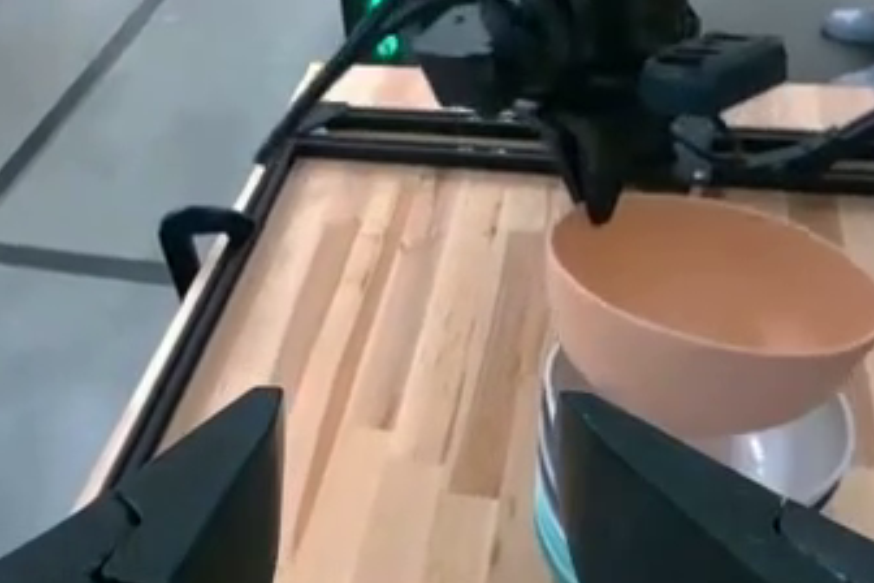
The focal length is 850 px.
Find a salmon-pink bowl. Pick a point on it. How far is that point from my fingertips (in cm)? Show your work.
Where the fingertips would meet: pixel (434, 433), depth ≈ 11.0 cm
Salmon-pink bowl: pixel (719, 313), depth ≈ 40.8 cm
Ahead = object depth − fingertip depth = 40.8 − 11.0 = 29.8 cm
Right of the fingertips ≈ 16.6 cm
Down from the fingertips ≈ -0.6 cm
Total distance = √(ahead² + right² + down²) = √(29.8² + 16.6² + (-0.6)²) = 34.1 cm
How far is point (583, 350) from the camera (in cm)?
37.6
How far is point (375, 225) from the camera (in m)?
0.849
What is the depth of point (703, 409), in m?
0.355
